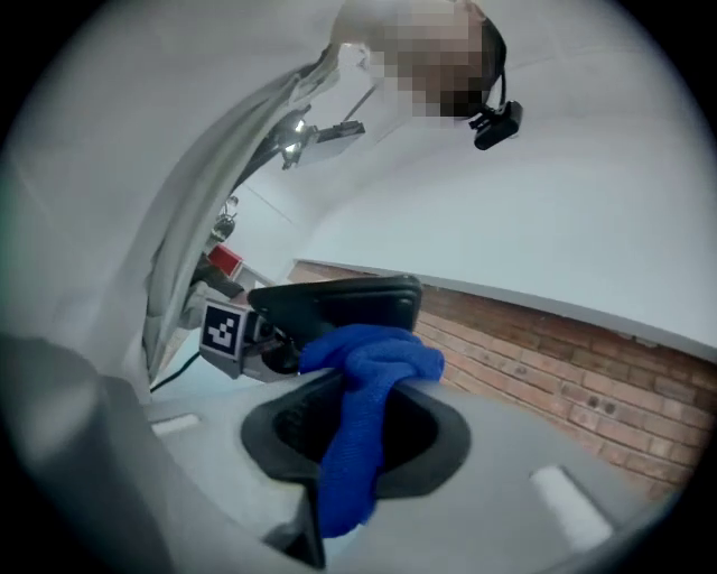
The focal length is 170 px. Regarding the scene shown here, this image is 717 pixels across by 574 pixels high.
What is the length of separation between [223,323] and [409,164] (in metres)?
2.501

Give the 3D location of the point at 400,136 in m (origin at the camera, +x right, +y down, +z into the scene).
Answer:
(0.512, -1.841, 1.661)

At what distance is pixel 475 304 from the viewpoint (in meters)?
0.681

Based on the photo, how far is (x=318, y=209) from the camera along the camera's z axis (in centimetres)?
390.1

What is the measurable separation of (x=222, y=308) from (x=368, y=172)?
310.6 centimetres

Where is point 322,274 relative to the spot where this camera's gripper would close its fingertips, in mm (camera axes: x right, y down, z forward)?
(-479, -208, 2108)

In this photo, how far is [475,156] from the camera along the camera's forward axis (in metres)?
1.018

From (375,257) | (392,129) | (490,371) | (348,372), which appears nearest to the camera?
(348,372)

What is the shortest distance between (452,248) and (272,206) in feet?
12.907

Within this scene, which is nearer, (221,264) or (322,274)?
(322,274)

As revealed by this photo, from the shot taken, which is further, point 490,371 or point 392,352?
point 490,371

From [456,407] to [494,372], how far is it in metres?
0.684

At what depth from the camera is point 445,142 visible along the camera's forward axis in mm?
1370

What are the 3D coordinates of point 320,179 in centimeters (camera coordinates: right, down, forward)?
(-84.9, -237.7, 341.0)

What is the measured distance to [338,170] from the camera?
2886 mm

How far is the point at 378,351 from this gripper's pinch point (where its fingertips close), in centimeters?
2.5

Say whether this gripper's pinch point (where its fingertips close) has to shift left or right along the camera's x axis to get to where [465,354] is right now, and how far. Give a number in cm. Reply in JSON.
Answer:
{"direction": "right", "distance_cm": 44.2}

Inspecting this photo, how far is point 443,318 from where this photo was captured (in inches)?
30.06

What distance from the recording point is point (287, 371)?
0.579 feet

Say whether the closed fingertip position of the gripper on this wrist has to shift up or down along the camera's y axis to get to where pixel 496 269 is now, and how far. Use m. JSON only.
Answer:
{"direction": "up", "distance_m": 0.116}

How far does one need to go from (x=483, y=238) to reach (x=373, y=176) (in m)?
2.542

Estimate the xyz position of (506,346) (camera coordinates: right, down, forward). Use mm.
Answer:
(558, 230, 500)

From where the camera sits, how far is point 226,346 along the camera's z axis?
14.8 centimetres

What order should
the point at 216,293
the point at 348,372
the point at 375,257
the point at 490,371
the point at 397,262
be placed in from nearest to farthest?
the point at 348,372, the point at 216,293, the point at 490,371, the point at 397,262, the point at 375,257

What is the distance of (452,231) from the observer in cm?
82.8

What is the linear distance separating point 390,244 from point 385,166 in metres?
1.872

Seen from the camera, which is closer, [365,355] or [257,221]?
[365,355]
